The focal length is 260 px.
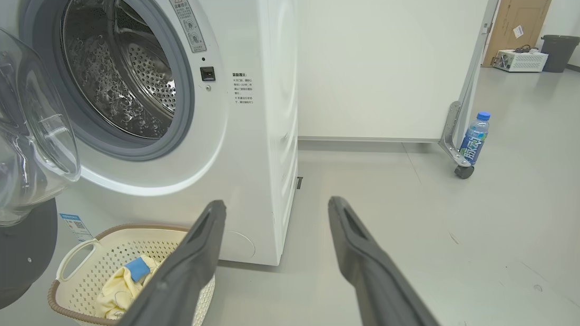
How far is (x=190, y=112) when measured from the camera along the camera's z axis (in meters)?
0.444

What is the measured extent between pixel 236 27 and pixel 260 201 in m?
0.299

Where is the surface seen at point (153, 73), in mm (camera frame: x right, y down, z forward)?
(-366, -238, 685)

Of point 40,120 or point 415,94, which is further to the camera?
point 415,94

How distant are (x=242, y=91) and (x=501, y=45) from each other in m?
2.907

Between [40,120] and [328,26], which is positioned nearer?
[40,120]

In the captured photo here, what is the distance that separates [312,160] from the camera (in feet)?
3.541

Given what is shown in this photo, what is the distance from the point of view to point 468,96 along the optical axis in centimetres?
98.6

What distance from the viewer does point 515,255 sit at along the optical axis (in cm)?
64.7

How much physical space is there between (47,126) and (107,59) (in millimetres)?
362

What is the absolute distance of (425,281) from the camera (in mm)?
591

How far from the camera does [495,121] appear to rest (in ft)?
4.453

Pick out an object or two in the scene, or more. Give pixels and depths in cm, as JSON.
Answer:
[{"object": "bottle", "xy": [473, 137], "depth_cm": 96.6}]

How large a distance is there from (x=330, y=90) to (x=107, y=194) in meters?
0.794

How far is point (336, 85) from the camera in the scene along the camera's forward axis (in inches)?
39.17

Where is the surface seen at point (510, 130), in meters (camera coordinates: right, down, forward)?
(1.040, -0.154, 1.263)

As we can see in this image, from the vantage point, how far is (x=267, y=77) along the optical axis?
1.288 feet

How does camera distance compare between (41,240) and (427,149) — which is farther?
(427,149)
